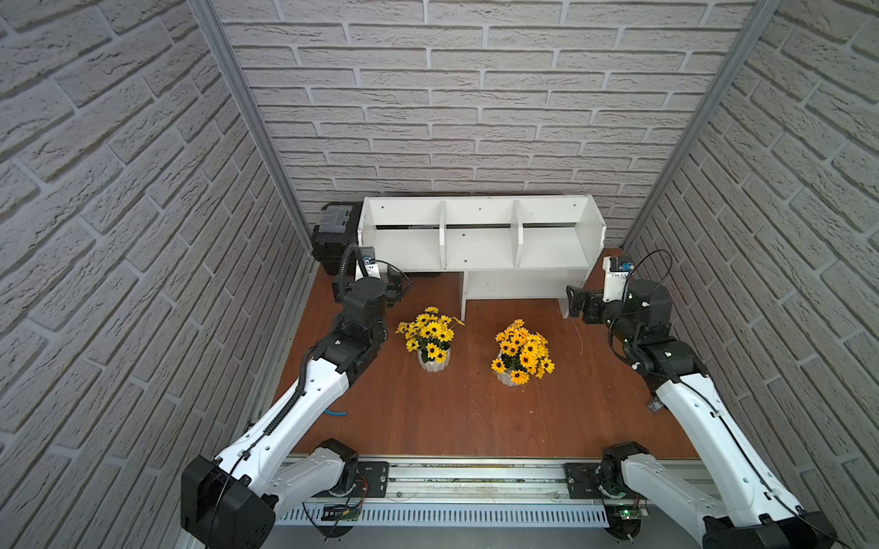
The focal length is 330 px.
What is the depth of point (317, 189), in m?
1.109
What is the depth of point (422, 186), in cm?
109.9
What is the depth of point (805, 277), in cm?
63.1
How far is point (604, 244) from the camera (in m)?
0.791
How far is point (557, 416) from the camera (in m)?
0.855
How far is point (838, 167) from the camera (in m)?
0.572
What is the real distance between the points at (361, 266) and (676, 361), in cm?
54.0
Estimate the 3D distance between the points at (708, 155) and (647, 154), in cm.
15.2
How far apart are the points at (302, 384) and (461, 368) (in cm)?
51.5
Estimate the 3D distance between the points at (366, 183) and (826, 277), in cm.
111.5
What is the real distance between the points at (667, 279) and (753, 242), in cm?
31.1
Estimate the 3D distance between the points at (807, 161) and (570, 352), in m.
0.643
